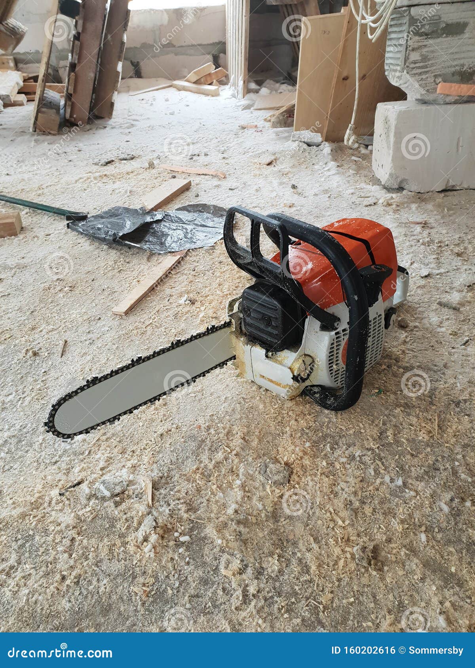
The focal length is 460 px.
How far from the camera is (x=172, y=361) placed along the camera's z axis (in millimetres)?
1727

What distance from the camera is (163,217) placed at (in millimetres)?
3887

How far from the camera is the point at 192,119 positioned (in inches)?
290

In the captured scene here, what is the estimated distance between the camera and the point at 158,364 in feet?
5.60

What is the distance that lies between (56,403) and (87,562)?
535 mm

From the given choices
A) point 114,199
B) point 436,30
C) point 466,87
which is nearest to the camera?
point 466,87

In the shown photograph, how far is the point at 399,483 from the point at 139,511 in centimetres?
96

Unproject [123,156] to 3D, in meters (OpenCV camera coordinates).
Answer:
(-1.37, -2.14, 5.58)

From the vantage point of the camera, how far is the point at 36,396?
2225 mm

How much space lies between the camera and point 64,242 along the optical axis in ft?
12.0

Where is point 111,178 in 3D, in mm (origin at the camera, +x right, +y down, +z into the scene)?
(-1333, -1646, 4895)

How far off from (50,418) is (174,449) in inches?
21.1

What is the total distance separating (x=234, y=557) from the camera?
1.53 m

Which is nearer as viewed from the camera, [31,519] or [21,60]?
[31,519]

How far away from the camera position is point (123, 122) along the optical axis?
23.8 ft

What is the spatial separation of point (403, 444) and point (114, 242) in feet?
8.40

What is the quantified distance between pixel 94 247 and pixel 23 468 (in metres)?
2.11

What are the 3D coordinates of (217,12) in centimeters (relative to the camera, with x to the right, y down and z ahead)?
(-43, -677, 974)

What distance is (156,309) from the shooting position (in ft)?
9.25

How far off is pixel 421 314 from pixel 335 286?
1214mm

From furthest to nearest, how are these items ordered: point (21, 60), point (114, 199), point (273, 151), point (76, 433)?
point (21, 60)
point (273, 151)
point (114, 199)
point (76, 433)

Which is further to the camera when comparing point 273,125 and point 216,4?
point 216,4

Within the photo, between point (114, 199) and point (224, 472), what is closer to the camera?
point (224, 472)
